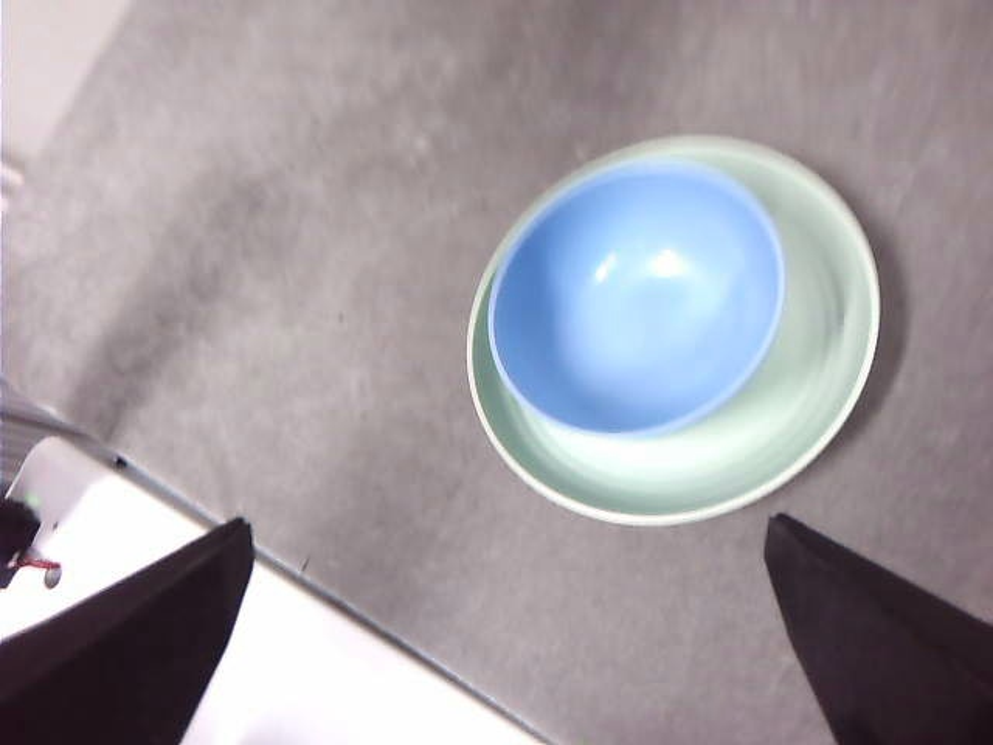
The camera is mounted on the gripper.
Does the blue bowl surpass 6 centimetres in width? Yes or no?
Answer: yes
